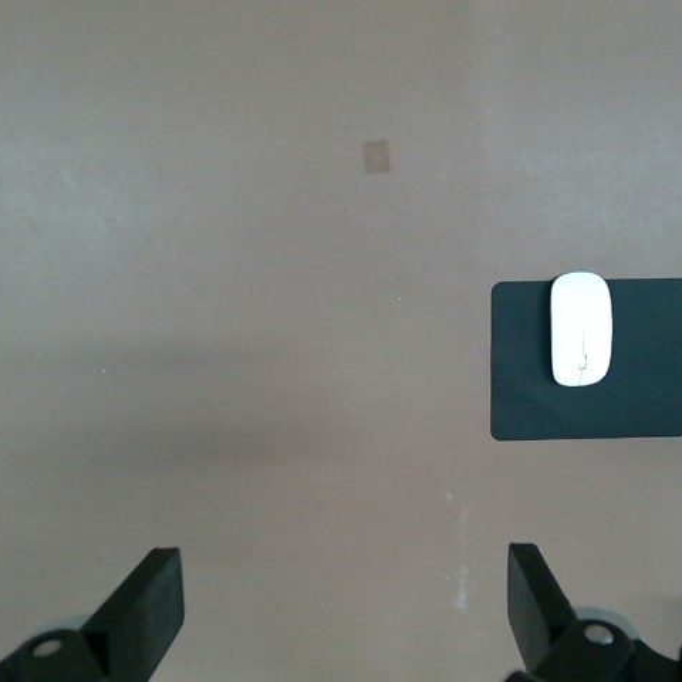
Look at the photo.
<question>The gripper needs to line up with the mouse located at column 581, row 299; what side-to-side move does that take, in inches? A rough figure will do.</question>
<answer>Best guess: 8 inches to the right.</answer>
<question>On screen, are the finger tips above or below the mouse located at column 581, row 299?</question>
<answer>The finger tips appear below the mouse located at column 581, row 299 in the camera image.</answer>
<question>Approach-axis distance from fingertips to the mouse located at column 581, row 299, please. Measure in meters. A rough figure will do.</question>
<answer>The mouse located at column 581, row 299: 0.37 meters.</answer>
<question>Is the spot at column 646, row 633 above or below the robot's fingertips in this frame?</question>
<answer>The spot at column 646, row 633 appears below the robot's fingertips in the frame.</answer>
